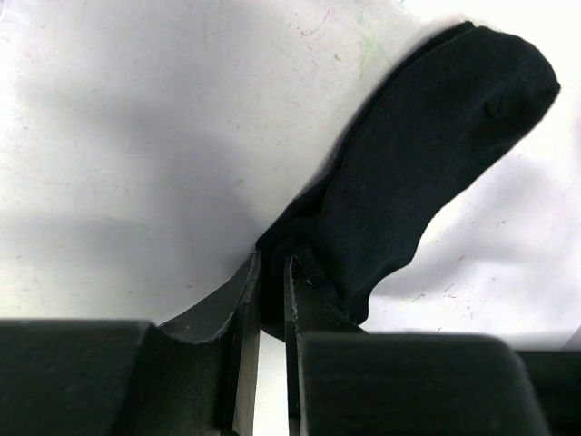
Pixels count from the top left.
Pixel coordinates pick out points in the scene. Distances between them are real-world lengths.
A straight line from the spot at pixel column 291, row 278 to the spot at pixel column 254, row 357 would be 32 mm long.
Between the spot at pixel column 99, row 143 and the spot at pixel column 347, row 103, the distance is 88 mm.
The distance between the lens and the spot at pixel column 254, row 357 is 121 mm.
distance from the spot at pixel column 231, row 384 to the spot at pixel column 201, row 245 is roughly 70 mm
Along the camera's viewing axis, the spot at pixel column 220, row 360 is 64 mm out.
The front-to-back separation from the spot at pixel column 231, row 384 back to the spot at pixel column 347, row 103 is 60 mm.
